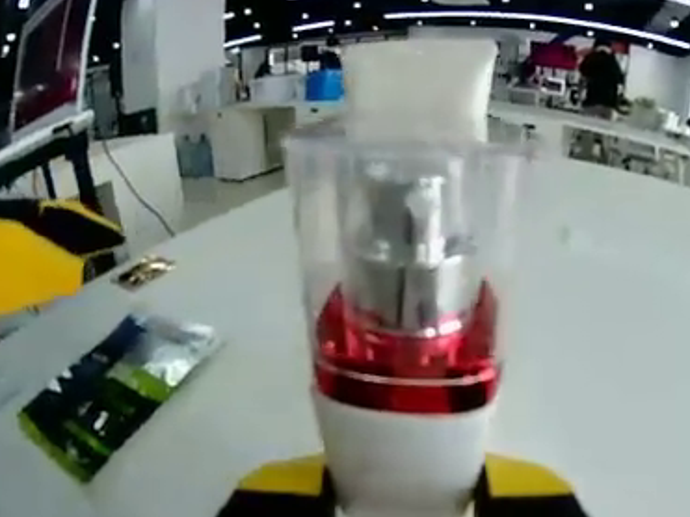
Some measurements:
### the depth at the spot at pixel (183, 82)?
About 397.3 cm from the camera.

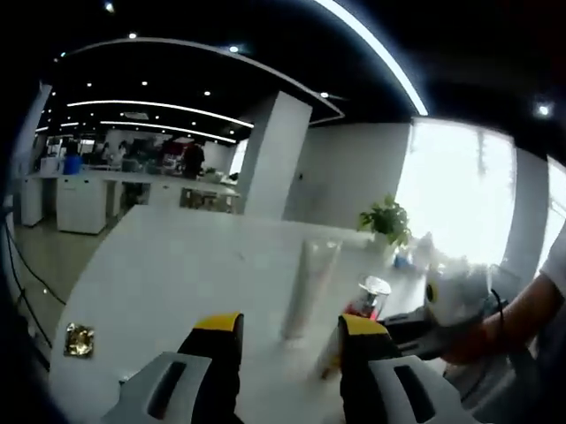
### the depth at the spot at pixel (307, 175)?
About 344.1 cm from the camera.

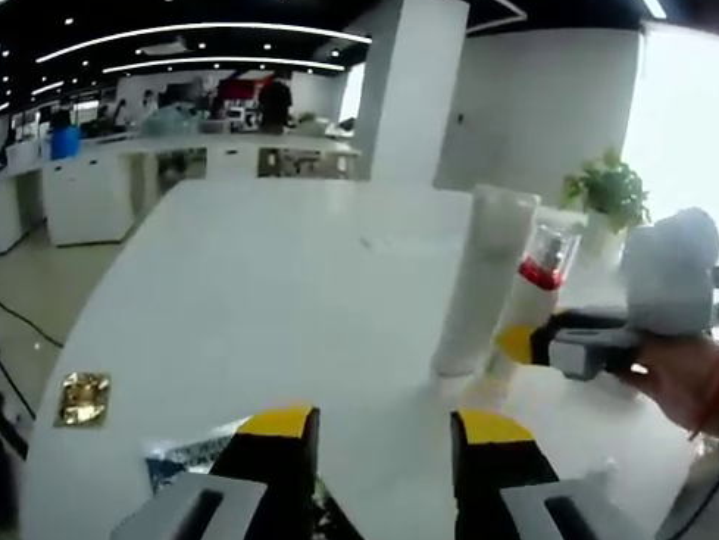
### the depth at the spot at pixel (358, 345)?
About 31.8 cm from the camera.

